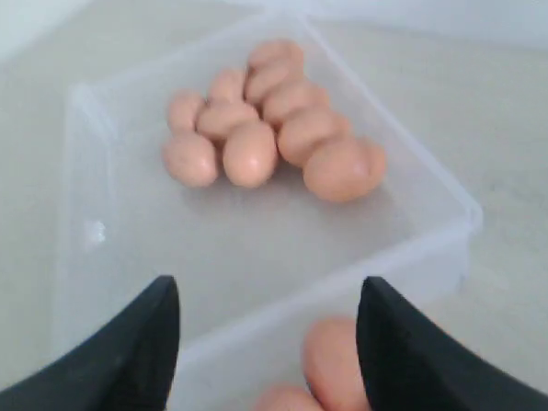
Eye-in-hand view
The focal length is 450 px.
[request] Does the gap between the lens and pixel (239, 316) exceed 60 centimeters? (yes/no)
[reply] No.
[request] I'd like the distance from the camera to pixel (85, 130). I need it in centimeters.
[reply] Somewhere near 43.3 centimeters.
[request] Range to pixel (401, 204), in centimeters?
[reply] 32.6 centimeters.
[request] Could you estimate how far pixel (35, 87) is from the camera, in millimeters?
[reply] Pixel (35, 87) sits about 689 millimeters away.
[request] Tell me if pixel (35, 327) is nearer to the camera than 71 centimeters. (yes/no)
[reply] Yes.
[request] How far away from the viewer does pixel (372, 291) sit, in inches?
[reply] Roughly 4.2 inches.
